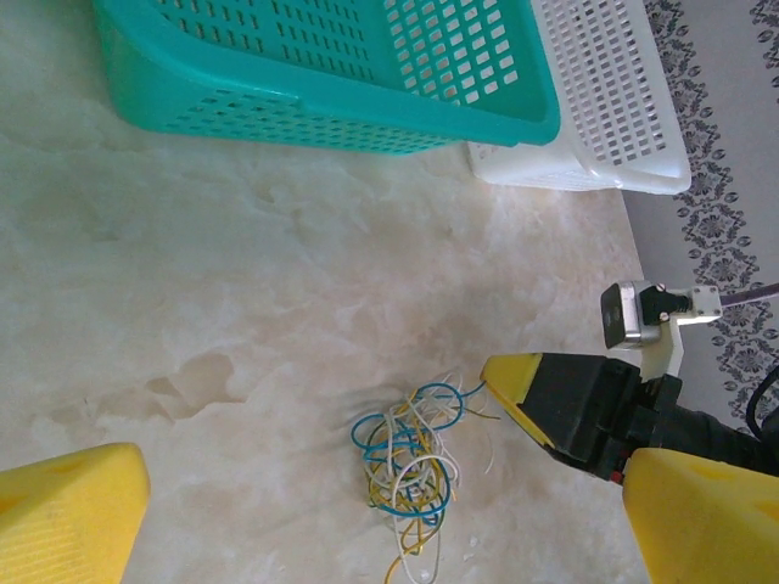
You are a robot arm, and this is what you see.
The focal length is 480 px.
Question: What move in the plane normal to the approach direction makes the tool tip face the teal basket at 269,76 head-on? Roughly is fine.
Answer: The offset is 4 centimeters left and 7 centimeters up.

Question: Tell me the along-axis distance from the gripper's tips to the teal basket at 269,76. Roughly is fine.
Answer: 10 centimeters ahead.

